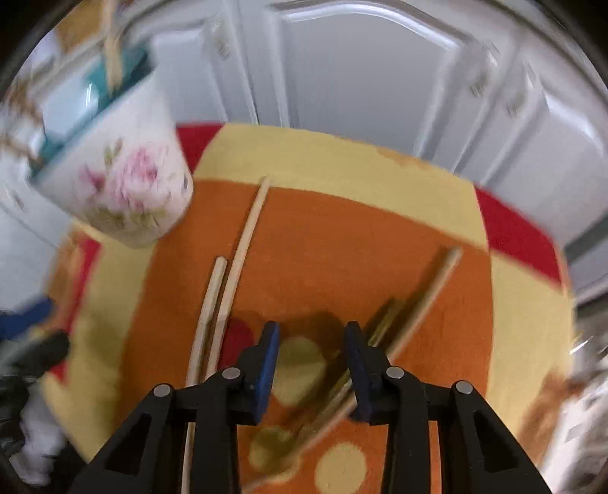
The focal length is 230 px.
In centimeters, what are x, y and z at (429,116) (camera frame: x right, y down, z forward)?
(21.6, -26.9, 30.4)

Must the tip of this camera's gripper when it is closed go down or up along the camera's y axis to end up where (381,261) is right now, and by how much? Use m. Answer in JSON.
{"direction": "up", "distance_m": 0.042}

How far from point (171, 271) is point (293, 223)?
96mm

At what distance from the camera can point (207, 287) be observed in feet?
0.473

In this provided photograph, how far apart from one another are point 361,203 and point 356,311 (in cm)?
7.9

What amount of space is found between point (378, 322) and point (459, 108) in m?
0.392

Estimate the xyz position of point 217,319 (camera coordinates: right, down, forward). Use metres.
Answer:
(-0.054, 0.030, 0.133)

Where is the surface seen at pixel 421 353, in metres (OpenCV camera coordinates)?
(0.069, 0.050, 0.121)

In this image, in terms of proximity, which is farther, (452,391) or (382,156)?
(382,156)

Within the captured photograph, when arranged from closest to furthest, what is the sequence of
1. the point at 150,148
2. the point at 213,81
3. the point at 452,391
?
the point at 452,391, the point at 150,148, the point at 213,81

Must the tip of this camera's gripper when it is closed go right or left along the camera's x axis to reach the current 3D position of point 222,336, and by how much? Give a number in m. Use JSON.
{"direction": "left", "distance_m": 0.051}

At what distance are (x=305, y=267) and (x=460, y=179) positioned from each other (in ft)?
0.540

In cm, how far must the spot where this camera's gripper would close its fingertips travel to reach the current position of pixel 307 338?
0.3

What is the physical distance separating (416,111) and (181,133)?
0.371 meters

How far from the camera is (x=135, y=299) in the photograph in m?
0.143

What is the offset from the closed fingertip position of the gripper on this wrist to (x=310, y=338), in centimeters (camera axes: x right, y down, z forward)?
(0.1, 0.3, 0.0)

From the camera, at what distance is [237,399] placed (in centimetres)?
7.1

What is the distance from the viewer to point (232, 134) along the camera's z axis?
20.5 cm

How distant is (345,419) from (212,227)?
155mm

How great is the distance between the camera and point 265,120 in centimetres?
44.2

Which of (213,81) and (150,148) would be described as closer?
(150,148)

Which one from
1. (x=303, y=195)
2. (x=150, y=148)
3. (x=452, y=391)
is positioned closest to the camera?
(x=452, y=391)

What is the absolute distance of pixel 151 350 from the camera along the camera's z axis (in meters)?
0.129

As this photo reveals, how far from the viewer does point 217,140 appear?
20.3cm

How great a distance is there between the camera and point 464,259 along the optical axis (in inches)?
5.58

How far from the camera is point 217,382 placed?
2.83 inches

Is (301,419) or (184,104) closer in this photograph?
(301,419)
